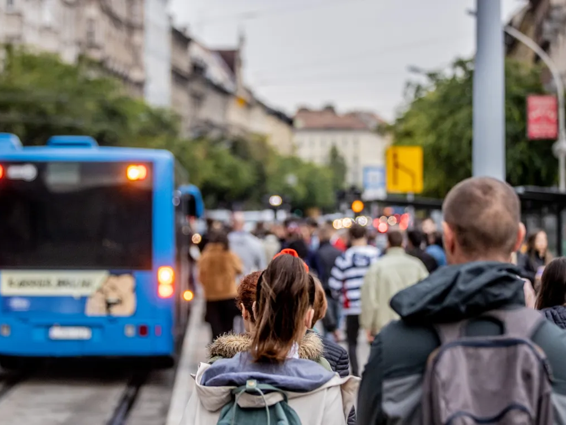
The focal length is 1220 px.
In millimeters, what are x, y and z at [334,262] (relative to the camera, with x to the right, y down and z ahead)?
(652, 634, 15495)

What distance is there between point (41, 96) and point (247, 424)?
4870 centimetres

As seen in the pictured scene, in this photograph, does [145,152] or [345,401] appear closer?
[345,401]

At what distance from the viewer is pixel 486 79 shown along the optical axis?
29.7 ft

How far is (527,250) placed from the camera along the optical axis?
483 inches

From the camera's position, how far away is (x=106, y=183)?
546 inches

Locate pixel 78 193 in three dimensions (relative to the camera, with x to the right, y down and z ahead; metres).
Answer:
(-2.32, -0.21, 13.88)

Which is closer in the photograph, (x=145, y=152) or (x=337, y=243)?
(x=145, y=152)

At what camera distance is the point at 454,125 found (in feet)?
107

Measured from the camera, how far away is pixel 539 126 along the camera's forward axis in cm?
2809

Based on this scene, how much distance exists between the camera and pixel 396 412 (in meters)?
3.20

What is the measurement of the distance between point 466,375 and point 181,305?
12494 millimetres

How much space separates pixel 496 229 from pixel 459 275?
22 centimetres

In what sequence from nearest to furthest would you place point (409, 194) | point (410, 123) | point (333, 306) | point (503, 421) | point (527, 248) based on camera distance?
point (503, 421) < point (527, 248) < point (333, 306) < point (409, 194) < point (410, 123)

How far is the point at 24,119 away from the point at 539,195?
3944 centimetres

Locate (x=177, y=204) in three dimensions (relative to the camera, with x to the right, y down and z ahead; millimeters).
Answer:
(-1312, -94, 15182)

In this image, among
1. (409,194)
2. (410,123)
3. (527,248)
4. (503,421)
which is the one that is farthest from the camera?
(410,123)

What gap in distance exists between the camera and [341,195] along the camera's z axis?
37071 millimetres

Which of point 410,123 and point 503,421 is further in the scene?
point 410,123

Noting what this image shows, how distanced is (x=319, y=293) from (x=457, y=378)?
67.2 inches

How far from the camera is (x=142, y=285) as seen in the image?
13.5 meters

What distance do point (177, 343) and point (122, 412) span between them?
8.29 feet

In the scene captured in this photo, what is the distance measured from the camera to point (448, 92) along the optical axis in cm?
3311
